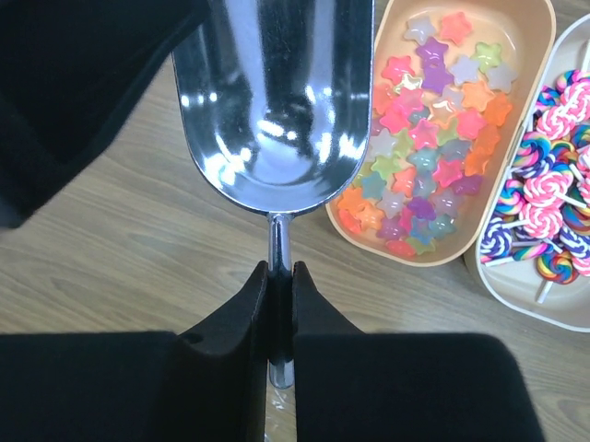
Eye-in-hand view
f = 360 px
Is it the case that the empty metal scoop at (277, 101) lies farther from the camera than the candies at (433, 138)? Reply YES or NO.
NO.
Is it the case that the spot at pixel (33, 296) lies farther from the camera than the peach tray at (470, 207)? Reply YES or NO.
YES.
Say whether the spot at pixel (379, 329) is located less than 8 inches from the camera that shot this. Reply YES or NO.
NO.
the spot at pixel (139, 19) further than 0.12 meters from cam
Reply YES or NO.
NO.
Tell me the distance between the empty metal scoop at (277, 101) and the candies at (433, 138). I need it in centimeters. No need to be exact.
roughly 17 centimeters
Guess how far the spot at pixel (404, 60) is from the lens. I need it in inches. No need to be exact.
10 inches, roughly.
